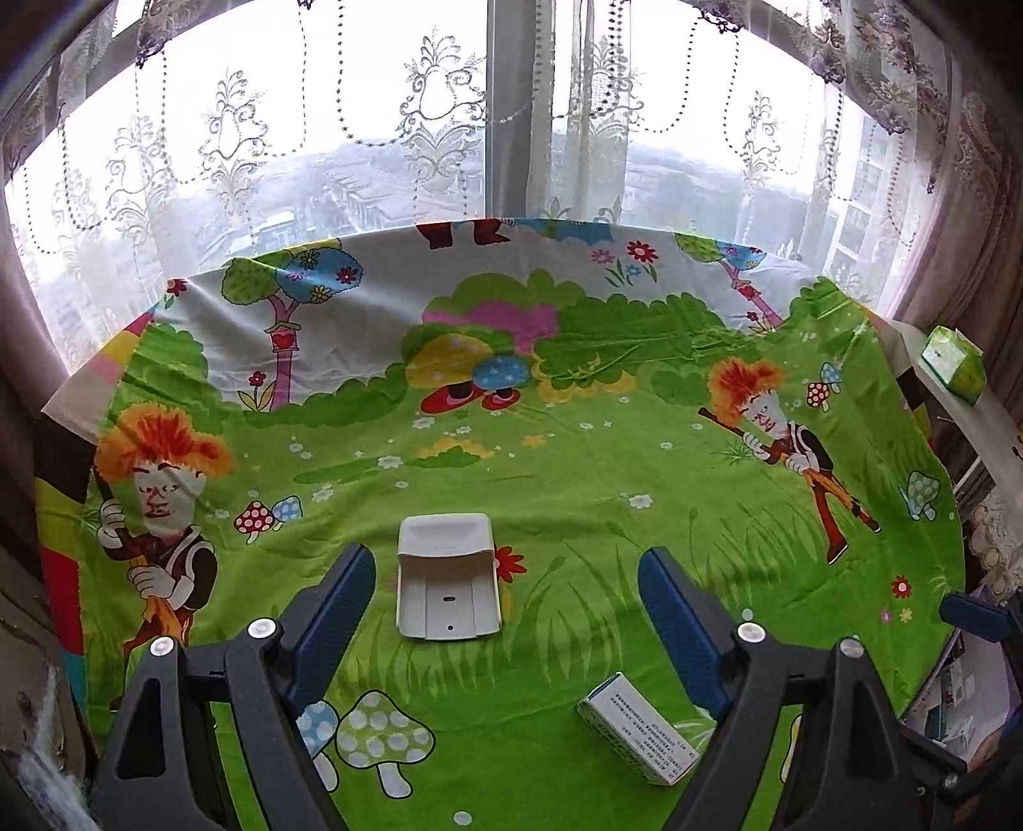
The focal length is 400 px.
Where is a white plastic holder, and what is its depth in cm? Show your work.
Position in the image: (447, 579)
Endpoints: (398, 577), (497, 577)
Apparent size = 497 - 398 = 99 px
True size ≈ 6.4 cm
Depth = focal length · true size / apparent size = 400 · 6.4 / 99 = 25.9 cm
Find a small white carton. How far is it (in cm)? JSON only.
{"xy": [637, 729], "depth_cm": 15.5}
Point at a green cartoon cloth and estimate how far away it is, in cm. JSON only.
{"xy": [575, 473], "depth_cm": 31.9}
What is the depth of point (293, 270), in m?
0.366
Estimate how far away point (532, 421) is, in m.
0.365
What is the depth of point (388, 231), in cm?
39.0
